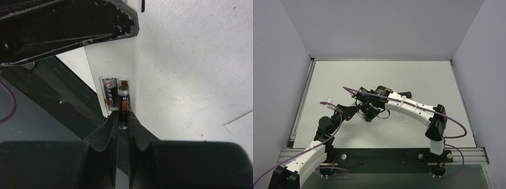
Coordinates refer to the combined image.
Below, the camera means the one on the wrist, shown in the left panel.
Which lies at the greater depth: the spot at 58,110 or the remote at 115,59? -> spot at 58,110
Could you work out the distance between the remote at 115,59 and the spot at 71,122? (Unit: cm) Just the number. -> 32.3
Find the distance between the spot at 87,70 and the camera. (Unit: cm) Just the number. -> 31.1
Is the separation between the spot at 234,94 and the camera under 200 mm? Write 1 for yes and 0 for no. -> 0
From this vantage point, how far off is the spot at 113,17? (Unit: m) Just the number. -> 0.078
